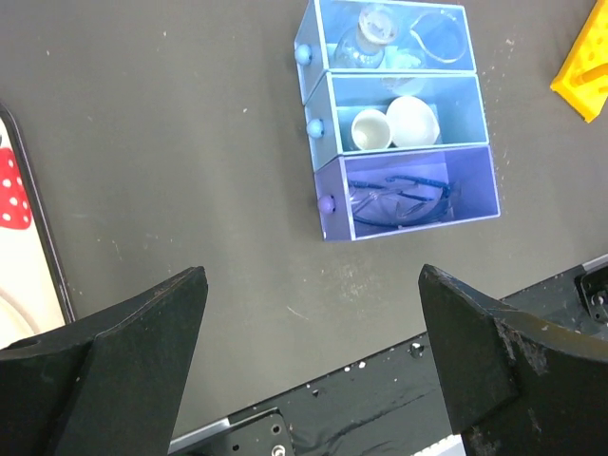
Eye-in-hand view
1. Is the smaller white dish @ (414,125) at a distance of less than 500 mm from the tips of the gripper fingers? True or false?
true
